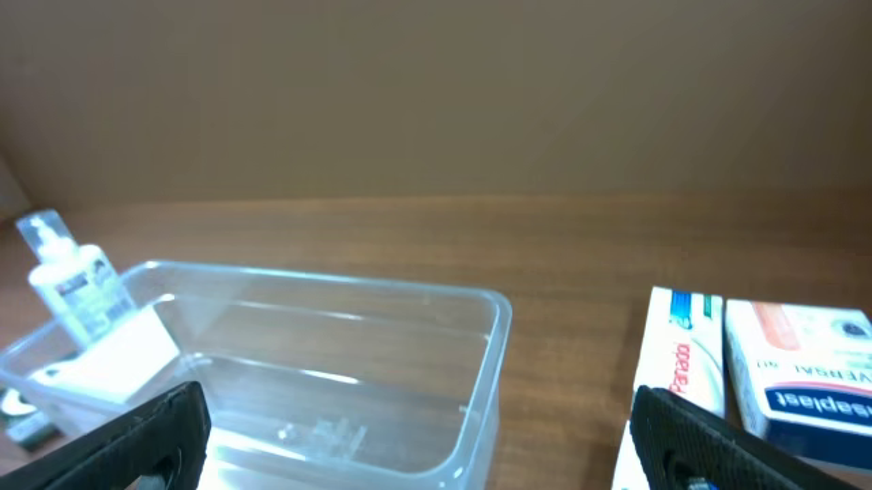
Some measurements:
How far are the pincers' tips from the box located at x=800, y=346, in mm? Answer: 301 millimetres.
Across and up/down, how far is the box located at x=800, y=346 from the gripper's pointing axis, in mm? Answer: Right by 235 millimetres, then down by 105 millimetres.
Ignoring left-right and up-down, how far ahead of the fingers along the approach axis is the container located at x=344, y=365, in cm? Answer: 22.4 centimetres.
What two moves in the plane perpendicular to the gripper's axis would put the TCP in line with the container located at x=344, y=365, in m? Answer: Left by 0.076 metres, then down by 0.177 metres.
